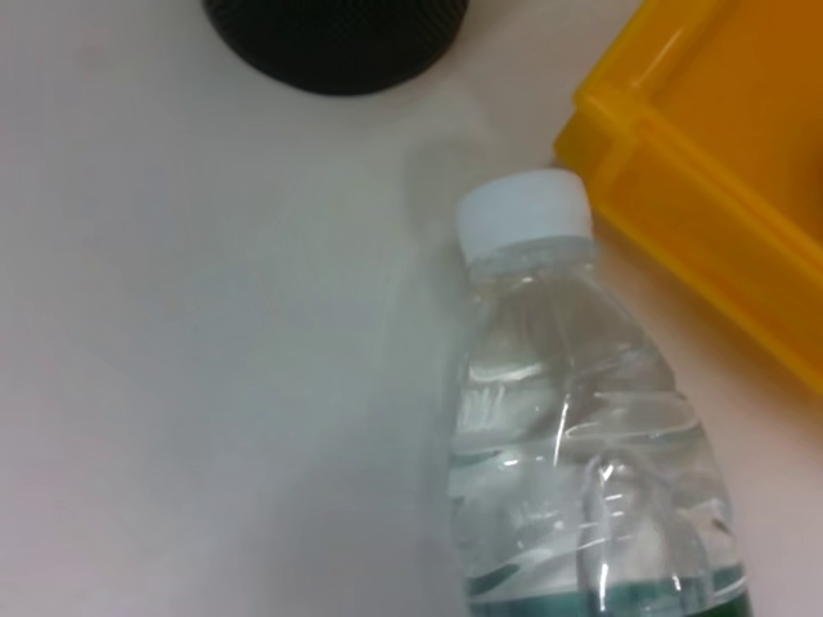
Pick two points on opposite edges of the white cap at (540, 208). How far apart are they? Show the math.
Real span ≈ 3.1 cm
Edges: (458, 227), (587, 198)
Span in the image = √((587 − 458)² + (227 − 198)²) = 132 px
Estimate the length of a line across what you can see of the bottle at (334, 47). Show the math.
Real span ≈ 6.0 cm
Edges: (230, 47), (448, 47)
Span in the image = 448 − 230 = 218 px
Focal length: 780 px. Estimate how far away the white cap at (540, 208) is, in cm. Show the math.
Distance = focal length × real span ÷ span in the image = 780 × 3.1 ÷ 132 = 18.3 cm
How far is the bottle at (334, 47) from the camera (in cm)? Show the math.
Distance = focal length × real span ÷ span in the image = 780 × 6.0 ÷ 218 = 21.5 cm
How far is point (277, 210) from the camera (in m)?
0.211
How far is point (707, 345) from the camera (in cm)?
22.0
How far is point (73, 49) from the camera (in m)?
0.214
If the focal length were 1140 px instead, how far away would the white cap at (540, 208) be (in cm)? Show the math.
Distance = focal length × real span ÷ span in the image = 1140 × 3.1 ÷ 132 = 26.8 cm
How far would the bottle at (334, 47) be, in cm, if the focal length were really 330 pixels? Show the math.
Distance = focal length × real span ÷ span in the image = 330 × 6.0 ÷ 218 = 9.1 cm
